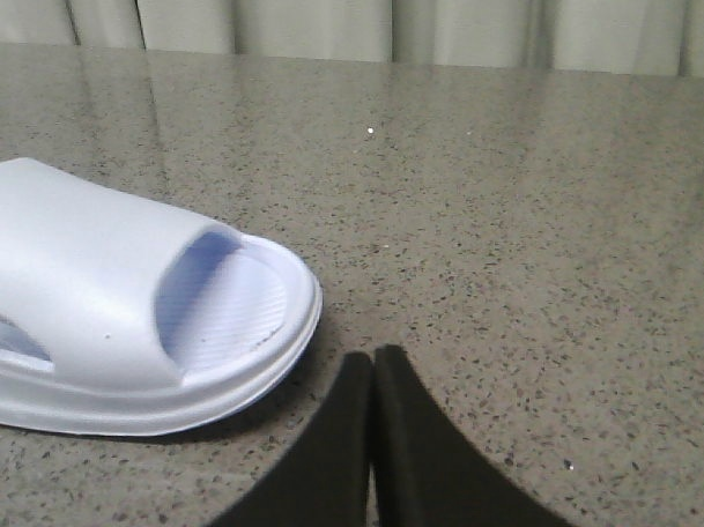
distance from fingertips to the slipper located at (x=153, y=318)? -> around 8.5 cm
